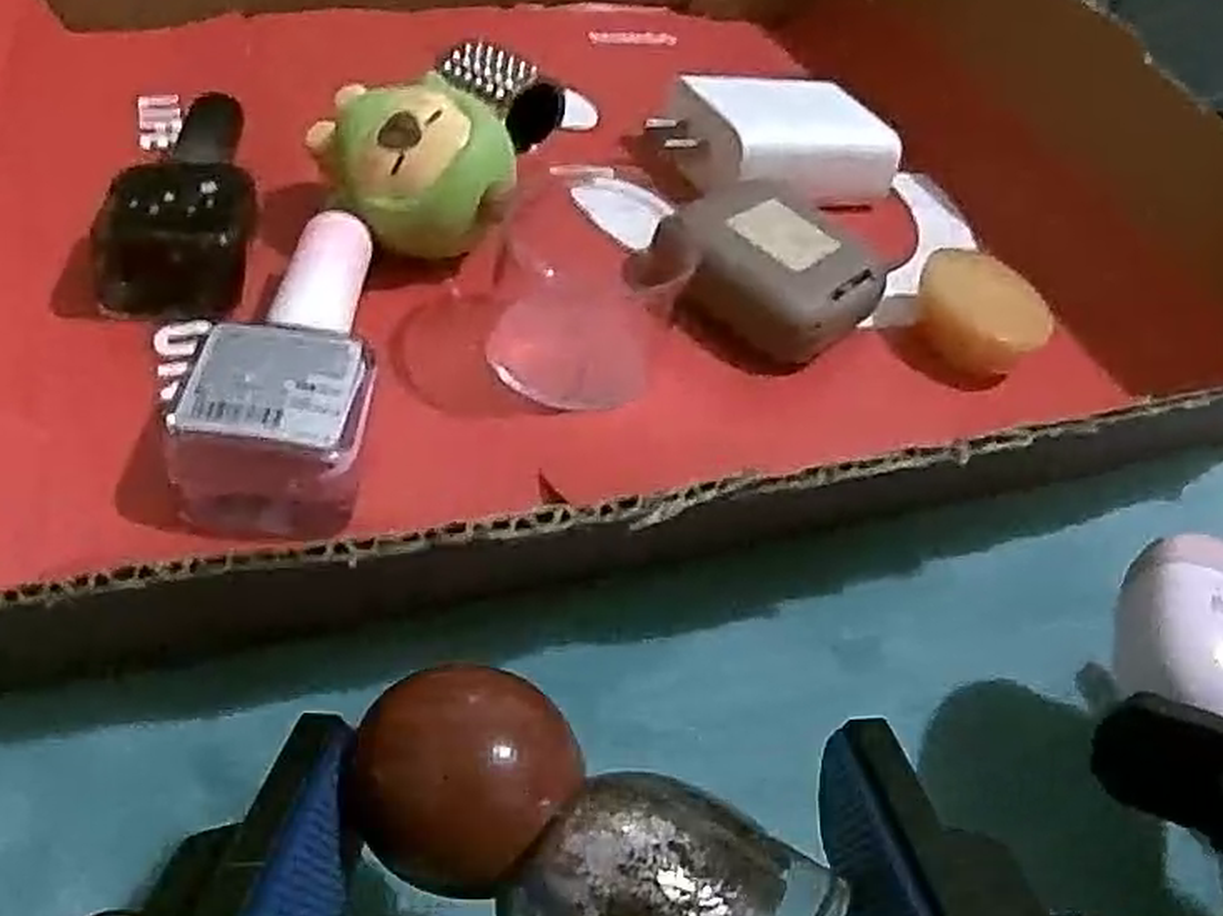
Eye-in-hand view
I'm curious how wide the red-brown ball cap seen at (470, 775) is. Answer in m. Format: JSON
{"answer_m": 0.023}
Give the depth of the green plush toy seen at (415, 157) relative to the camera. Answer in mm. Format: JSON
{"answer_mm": 212}
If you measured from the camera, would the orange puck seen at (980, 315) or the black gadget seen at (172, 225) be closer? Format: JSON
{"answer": "black gadget"}
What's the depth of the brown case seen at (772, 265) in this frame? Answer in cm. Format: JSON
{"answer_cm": 22.8}
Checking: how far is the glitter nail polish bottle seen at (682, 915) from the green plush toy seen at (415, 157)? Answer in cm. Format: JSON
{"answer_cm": 16.9}
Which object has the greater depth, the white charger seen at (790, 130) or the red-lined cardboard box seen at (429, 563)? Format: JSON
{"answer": "white charger"}
